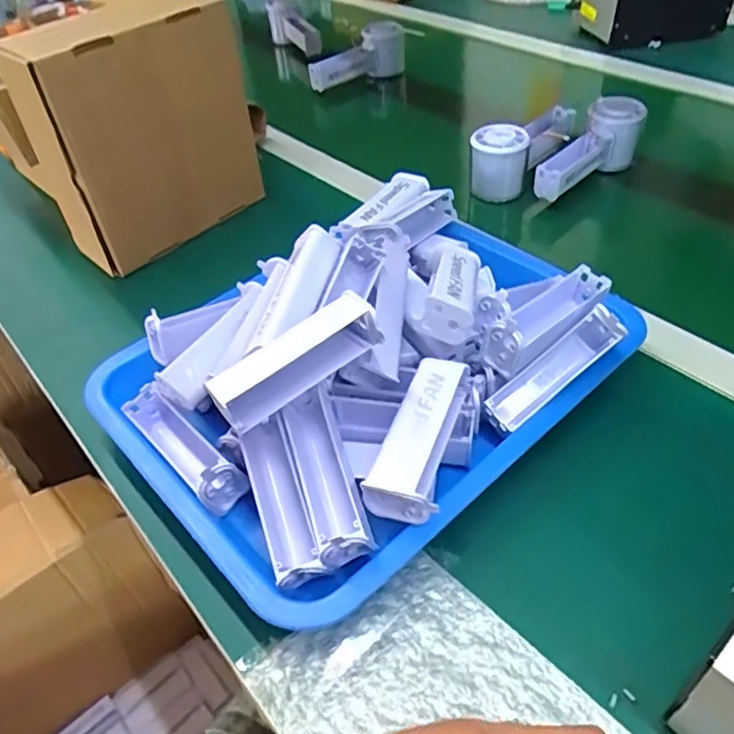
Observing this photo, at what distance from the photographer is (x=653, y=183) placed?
134.4 cm

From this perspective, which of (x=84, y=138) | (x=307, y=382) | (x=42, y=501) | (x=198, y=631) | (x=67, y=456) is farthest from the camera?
(x=67, y=456)

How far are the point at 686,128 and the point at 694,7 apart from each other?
0.367 metres

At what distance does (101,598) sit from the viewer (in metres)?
0.809

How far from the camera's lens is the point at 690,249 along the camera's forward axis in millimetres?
1431

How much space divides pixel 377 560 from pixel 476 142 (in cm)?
44.9

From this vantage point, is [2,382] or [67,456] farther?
[67,456]

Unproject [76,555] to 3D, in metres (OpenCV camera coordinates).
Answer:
(-0.349, 0.227, 0.755)

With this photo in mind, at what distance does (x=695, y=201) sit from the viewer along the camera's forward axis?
136.9 cm

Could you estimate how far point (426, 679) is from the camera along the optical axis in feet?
1.016

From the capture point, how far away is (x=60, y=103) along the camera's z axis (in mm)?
533

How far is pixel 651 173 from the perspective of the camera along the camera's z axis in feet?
4.356

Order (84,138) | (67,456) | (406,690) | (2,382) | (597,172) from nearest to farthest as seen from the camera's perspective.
(406,690)
(84,138)
(597,172)
(2,382)
(67,456)

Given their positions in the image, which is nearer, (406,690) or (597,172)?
(406,690)

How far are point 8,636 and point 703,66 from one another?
4.196 feet

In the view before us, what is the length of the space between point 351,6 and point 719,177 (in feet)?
2.798

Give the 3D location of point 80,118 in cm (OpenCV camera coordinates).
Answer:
(-25.9, -22.4, 56.7)

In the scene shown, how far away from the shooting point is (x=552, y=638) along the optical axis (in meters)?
0.348

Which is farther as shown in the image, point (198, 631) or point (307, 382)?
point (198, 631)

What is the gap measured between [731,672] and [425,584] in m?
0.153

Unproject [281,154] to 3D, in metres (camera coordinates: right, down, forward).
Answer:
(-0.105, -0.261, 0.773)

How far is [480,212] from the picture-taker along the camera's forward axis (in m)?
0.680

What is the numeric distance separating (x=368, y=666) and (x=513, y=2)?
125.8 centimetres
